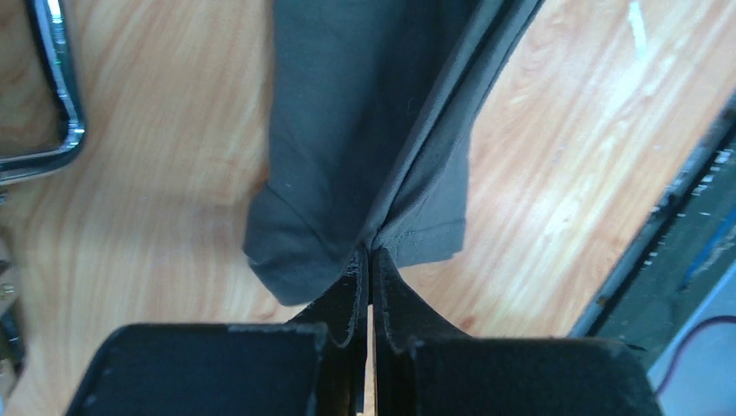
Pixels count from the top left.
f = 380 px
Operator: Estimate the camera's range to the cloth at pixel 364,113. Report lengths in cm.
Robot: 17.6cm.
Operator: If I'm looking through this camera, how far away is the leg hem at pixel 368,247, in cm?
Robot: The depth is 14.0cm.
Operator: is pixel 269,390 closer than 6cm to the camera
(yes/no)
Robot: yes
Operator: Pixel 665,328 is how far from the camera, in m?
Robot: Estimated at 0.364m.
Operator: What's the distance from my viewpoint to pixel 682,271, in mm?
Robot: It's 332mm away.
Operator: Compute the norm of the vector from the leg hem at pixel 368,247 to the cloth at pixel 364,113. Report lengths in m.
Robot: It's about 0.069m.
